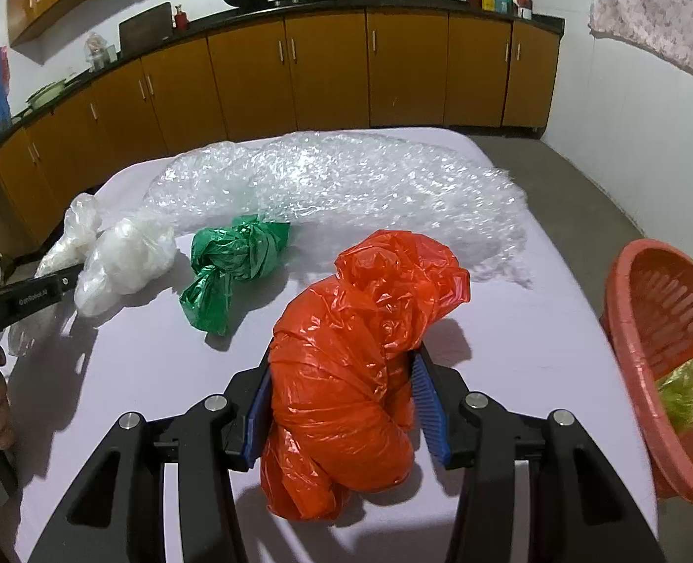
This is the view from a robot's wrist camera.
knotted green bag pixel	(x=235, y=262)
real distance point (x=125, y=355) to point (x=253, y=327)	95 millimetres
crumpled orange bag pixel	(x=376, y=291)
